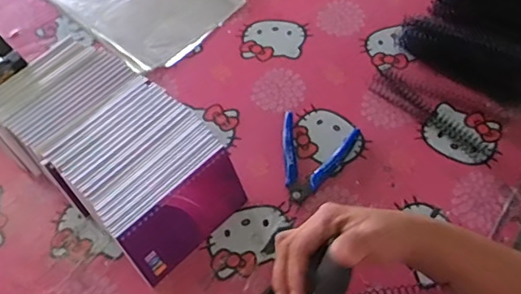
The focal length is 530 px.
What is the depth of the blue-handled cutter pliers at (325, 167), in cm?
58.0
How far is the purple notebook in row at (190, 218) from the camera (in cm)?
50.7
